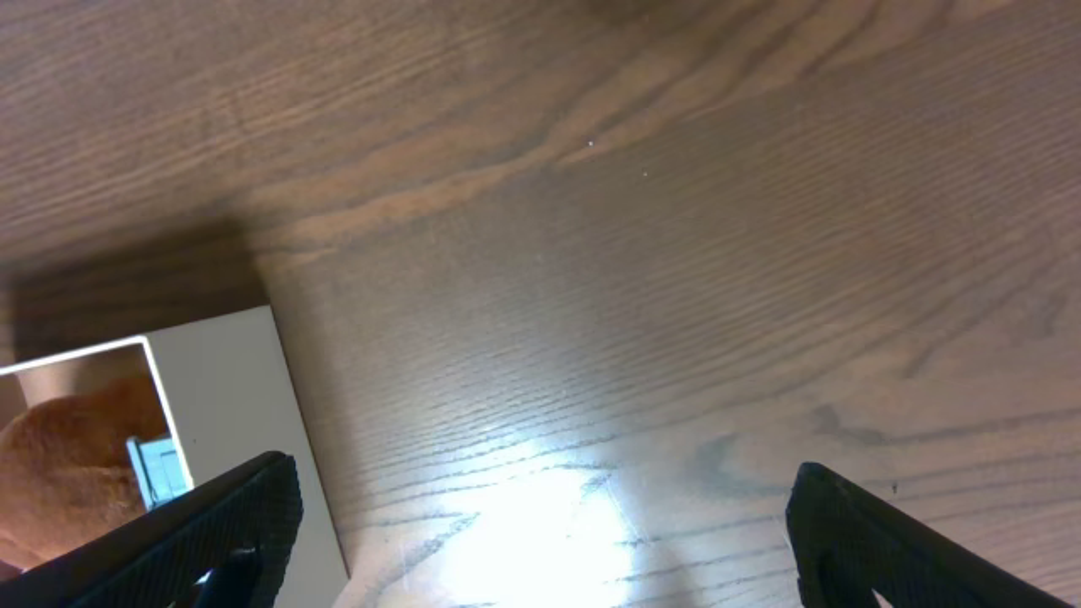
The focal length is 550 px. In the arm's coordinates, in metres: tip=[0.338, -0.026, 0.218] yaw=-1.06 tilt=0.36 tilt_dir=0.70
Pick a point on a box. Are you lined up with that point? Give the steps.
Box: pixel (211, 360)
Going straight down, the gripper lands at: (565, 331)
Offset right in the image ≈ -0.185 m
Offset up in the image ≈ -0.012 m
Image right, in the arm's axes = (cos(yaw), sin(yaw)) = (cos(-1.06), sin(-1.06)) = (0.489, -0.872)
Image up, in the arm's axes = (-sin(yaw), cos(yaw)) = (0.872, 0.489)
Move = offset right × image right + offset up × image up = -0.185 × (0.489, -0.872) + (-0.012) × (0.872, 0.489) = (-0.101, 0.155) m
Goal = tip + move = (0.338, -0.026) + (-0.101, 0.155) = (0.237, 0.129) m
Length of the move = √((-0.101)² + 0.155²) = 0.185 m
Lined up (within 0.02 m)? 0.185 ≥ 0.02, so no
